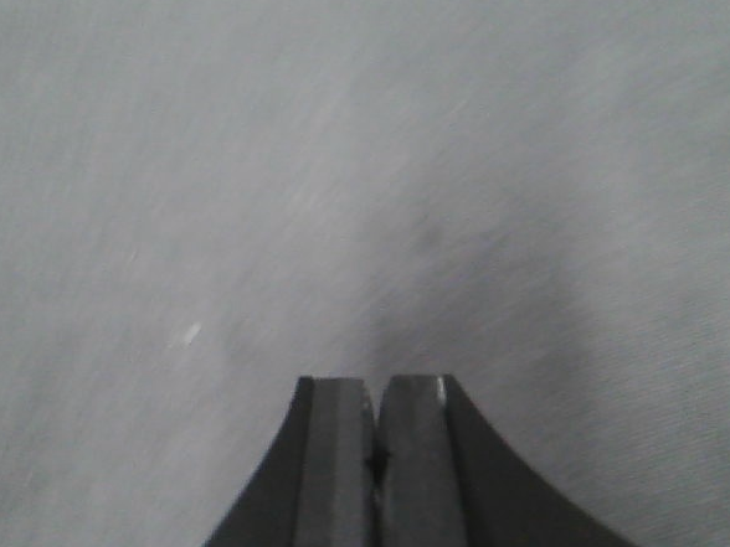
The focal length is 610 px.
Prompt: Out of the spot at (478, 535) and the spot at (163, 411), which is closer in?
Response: the spot at (478, 535)

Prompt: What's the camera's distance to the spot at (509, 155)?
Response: 23.5 centimeters

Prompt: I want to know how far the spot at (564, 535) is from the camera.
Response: 7.2 centimeters

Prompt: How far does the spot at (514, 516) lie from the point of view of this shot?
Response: 8.8 centimeters

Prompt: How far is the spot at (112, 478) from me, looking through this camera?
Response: 22.7 centimeters

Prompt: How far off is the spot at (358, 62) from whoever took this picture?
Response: 26.0 centimeters

